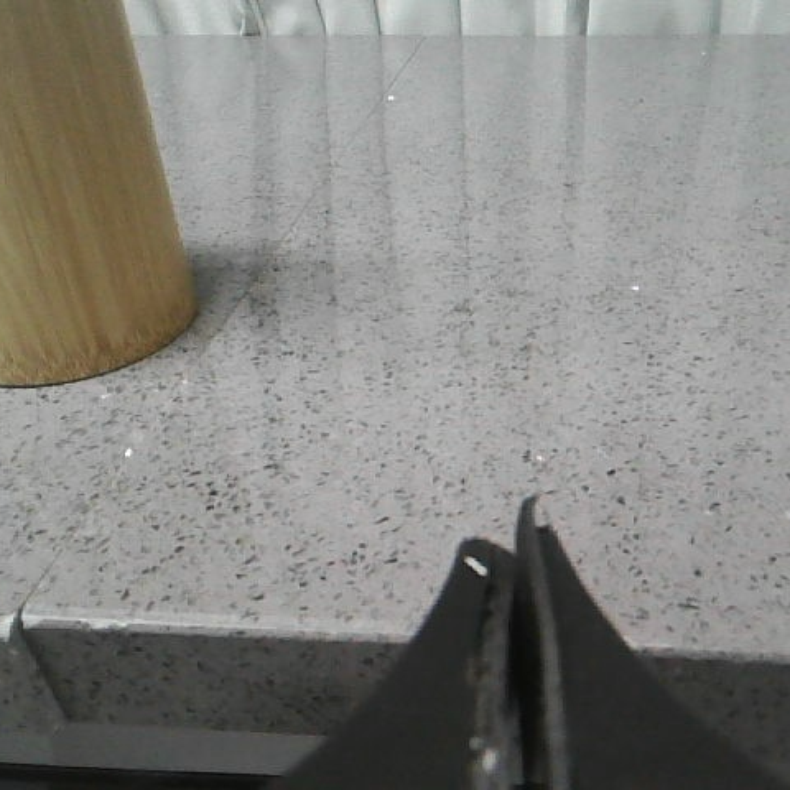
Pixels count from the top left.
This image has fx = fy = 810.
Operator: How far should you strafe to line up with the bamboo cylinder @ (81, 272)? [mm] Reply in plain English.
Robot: I need to move sideways to line up with the bamboo cylinder @ (81, 272), and the move is 128 millimetres left.
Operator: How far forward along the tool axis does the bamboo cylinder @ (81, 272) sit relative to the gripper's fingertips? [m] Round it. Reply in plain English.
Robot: The forward offset of the bamboo cylinder @ (81, 272) from the gripper's fingertips along the gripper's pointing direction is 0.14 metres.
